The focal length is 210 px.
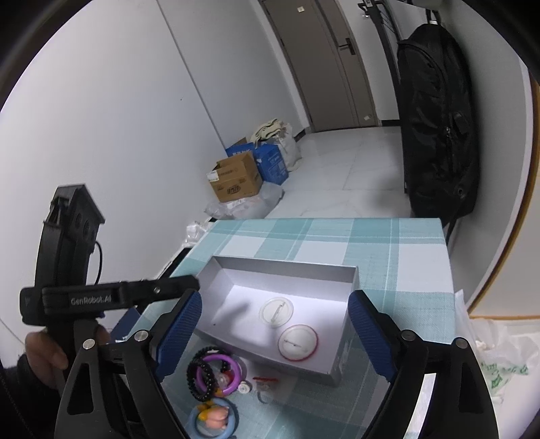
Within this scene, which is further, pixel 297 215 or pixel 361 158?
pixel 361 158

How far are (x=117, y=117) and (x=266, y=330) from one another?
1.14 metres

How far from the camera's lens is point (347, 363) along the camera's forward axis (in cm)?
15.9

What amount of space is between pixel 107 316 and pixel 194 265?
0.84m

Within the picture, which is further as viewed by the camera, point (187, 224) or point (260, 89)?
point (260, 89)

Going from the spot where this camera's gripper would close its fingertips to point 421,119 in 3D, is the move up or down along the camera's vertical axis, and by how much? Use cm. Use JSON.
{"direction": "up", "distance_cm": 24.4}

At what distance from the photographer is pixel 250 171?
3.818 feet

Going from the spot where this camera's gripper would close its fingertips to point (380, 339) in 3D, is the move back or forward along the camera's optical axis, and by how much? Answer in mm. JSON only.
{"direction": "back", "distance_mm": 60}

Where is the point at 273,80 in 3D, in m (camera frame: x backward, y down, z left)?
(-1.751, -1.613, 0.019)

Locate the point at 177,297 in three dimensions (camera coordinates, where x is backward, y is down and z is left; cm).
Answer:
(-15.2, 5.1, 8.1)

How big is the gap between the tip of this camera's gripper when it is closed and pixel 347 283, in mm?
92

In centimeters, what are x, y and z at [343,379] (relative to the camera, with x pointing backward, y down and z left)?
(-14.8, 13.1, -6.2)

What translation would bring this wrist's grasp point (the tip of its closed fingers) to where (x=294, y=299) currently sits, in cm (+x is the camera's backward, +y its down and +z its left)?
(-10.9, 4.0, -2.2)

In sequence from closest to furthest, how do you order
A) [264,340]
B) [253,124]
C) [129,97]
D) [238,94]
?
[264,340] < [129,97] < [238,94] < [253,124]

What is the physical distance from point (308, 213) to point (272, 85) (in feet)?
5.12

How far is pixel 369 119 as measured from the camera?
1.91m

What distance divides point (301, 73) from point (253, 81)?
760 millimetres

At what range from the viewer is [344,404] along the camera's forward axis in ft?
0.42

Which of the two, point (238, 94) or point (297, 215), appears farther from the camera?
point (238, 94)

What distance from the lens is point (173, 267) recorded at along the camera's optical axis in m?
1.03

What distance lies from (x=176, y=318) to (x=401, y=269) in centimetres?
23.4

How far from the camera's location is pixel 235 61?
1.27 m

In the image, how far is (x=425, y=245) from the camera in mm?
221

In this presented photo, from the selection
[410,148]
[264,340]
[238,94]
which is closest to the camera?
[264,340]

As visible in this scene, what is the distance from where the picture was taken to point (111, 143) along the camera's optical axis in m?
0.70

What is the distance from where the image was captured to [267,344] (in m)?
0.20

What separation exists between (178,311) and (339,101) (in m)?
2.52
